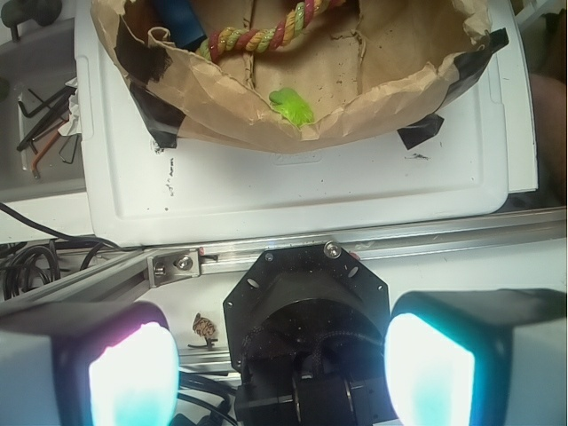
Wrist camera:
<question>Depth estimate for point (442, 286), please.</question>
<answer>30.3 centimeters</answer>
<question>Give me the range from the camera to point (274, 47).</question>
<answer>25.3 centimeters</answer>
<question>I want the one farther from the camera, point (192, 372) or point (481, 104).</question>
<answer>Point (192, 372)</answer>
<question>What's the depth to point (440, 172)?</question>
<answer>27.6 centimeters</answer>
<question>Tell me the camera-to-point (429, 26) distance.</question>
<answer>25.3 centimeters</answer>
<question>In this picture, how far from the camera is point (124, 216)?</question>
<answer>30.0 centimeters</answer>
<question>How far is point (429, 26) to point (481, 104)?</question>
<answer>9.0 centimeters</answer>
